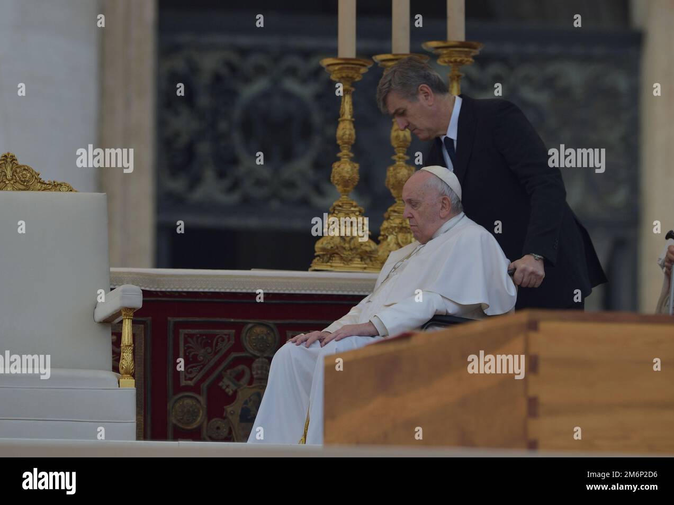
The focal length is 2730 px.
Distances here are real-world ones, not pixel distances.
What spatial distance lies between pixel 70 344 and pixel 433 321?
197cm

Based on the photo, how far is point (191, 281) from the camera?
12.3m

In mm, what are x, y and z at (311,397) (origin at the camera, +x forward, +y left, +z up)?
(9289, 87, -496)

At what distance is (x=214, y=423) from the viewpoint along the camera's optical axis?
12.3 meters

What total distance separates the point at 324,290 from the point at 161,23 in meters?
10.7

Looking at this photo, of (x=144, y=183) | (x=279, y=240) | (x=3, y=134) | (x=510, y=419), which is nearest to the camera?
(x=510, y=419)

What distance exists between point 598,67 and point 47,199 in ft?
41.4

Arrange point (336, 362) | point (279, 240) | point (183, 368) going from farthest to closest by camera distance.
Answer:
point (279, 240) → point (183, 368) → point (336, 362)

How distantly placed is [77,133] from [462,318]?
31.0ft

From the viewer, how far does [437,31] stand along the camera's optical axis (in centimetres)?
2284

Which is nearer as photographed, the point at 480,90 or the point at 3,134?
the point at 3,134

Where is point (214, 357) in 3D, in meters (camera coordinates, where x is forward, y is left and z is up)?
(12.33, 0.56, -0.47)

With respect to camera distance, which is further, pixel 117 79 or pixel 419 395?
pixel 117 79

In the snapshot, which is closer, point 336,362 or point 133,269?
point 336,362

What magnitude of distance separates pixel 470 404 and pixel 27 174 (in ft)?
18.4

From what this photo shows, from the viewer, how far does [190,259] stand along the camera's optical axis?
24392 millimetres

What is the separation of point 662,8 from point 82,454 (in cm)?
1774

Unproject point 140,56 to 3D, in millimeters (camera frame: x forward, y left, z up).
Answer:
(20814, 1499, 1499)

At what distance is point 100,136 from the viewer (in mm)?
20236

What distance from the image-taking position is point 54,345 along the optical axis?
10493 mm

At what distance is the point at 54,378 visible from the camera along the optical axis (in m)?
9.63

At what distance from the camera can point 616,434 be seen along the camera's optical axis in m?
5.52

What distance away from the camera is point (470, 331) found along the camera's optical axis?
6.07 meters
